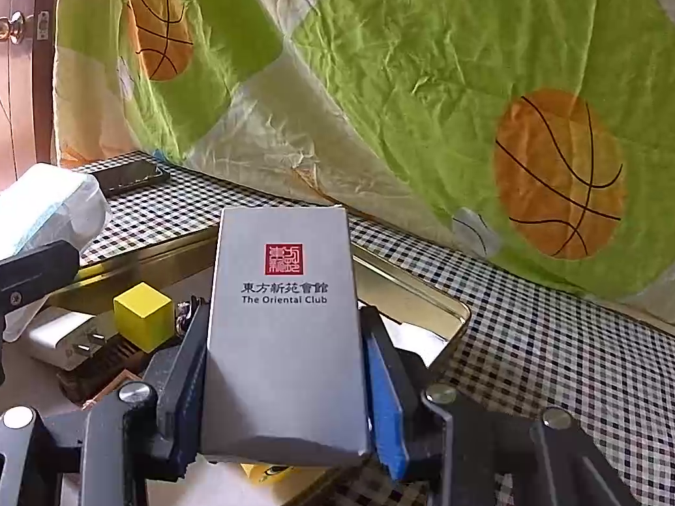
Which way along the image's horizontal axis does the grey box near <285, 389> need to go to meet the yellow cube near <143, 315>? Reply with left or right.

left

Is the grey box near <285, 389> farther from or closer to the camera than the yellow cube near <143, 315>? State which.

closer

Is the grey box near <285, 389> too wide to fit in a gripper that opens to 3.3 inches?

no

